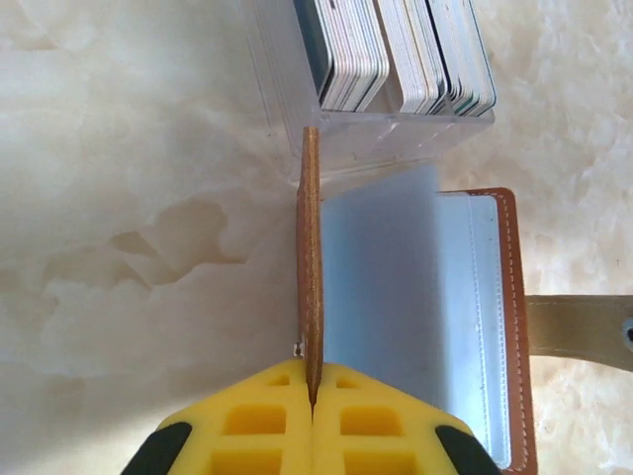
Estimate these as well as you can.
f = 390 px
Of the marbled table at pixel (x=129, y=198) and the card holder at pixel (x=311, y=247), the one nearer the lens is the card holder.
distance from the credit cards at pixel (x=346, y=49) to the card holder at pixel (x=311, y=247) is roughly 4.2 centimetres
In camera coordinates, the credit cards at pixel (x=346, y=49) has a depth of 8.1 centimetres.
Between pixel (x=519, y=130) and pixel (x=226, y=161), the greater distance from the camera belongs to pixel (x=519, y=130).
